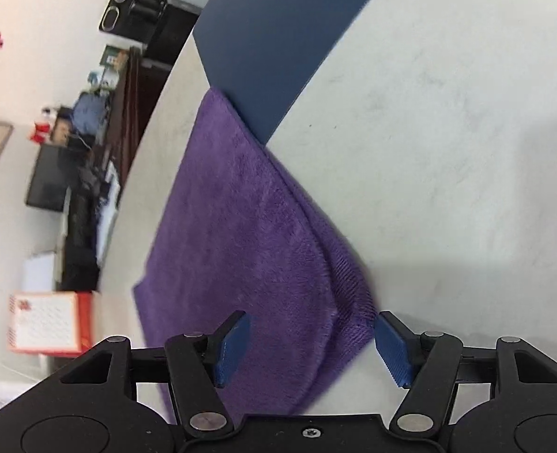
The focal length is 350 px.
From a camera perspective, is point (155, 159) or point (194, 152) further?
point (155, 159)

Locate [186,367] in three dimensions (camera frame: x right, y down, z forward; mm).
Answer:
(-23, 33, 78)

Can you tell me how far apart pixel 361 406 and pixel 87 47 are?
2161mm

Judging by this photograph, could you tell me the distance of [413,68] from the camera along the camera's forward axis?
5.92 inches

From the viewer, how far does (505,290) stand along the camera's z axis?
105mm

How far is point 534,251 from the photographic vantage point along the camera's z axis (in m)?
0.10

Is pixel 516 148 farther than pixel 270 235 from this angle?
No

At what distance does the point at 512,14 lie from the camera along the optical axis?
0.349 feet

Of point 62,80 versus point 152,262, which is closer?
point 152,262

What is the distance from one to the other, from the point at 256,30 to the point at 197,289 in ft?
0.79

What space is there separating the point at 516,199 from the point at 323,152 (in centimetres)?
11.3

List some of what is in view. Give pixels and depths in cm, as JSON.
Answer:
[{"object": "red desk calendar", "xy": [49, 324], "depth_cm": 75.0}, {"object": "towel", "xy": [250, 230], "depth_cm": 23.3}]

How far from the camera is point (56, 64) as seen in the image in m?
1.60

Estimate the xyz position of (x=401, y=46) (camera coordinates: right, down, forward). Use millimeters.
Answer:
(61, -94, 157)

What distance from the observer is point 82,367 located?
0.249 feet

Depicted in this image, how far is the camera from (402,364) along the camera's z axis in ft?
0.29

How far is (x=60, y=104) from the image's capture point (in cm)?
179.3

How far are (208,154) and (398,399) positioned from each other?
9.79 inches
